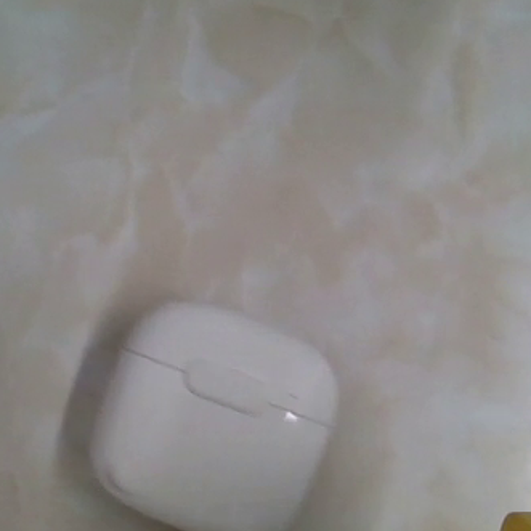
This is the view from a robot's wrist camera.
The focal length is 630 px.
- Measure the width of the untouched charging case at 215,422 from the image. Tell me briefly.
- The width across the untouched charging case at 215,422 works out to 4.5 cm.
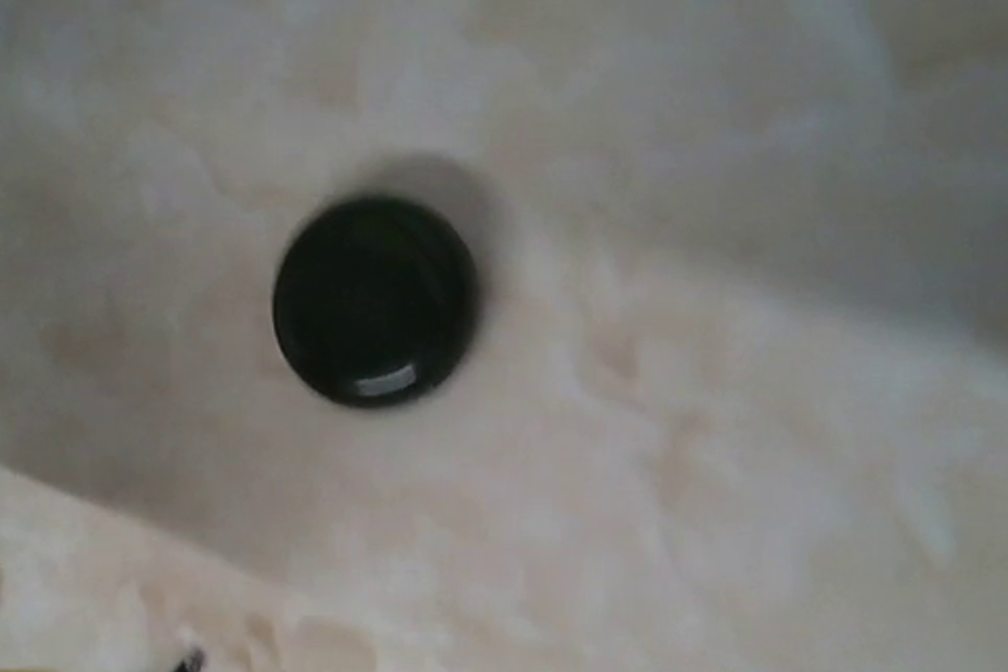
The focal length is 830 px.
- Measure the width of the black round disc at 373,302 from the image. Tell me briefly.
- The width across the black round disc at 373,302 works out to 4.7 cm.
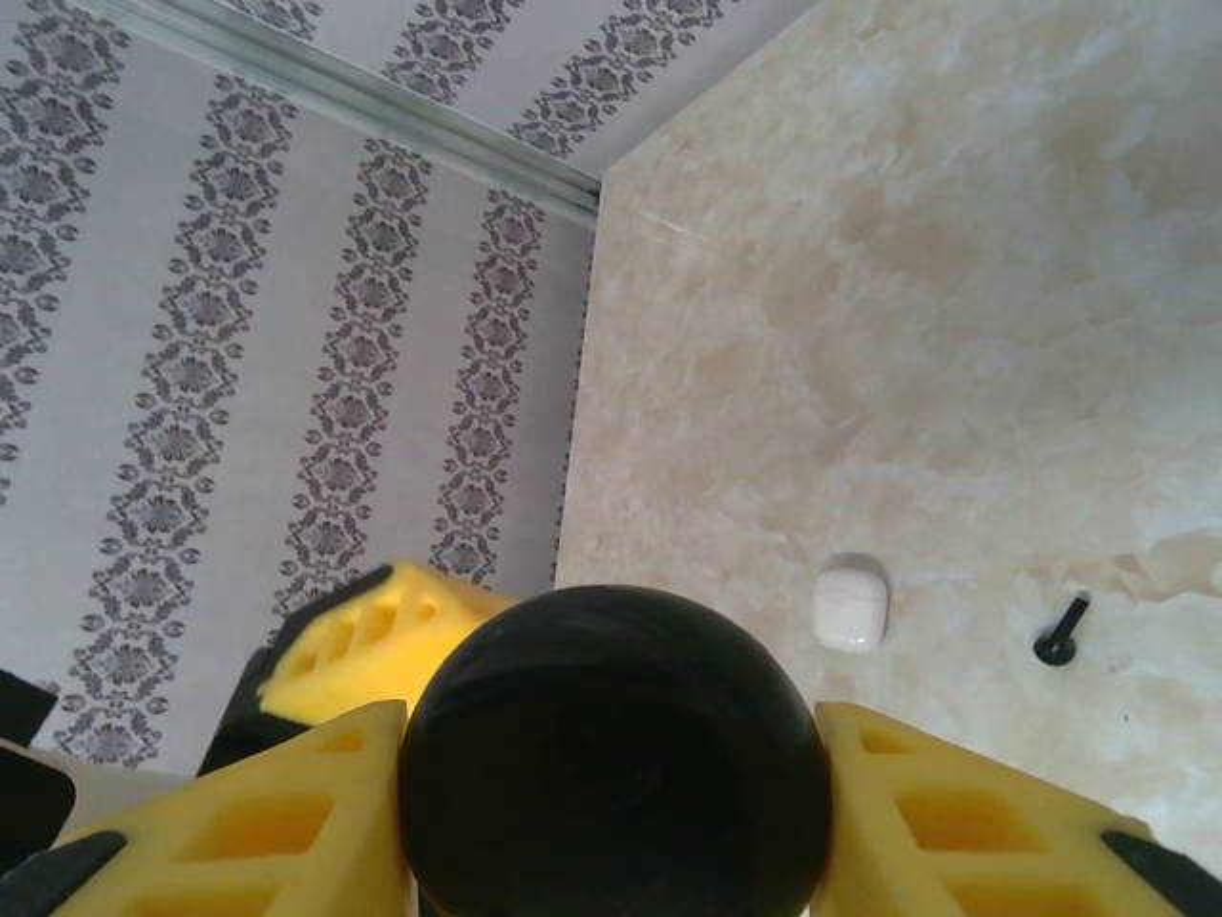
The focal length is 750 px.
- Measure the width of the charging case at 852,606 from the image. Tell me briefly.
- The width across the charging case at 852,606 works out to 4.1 cm.
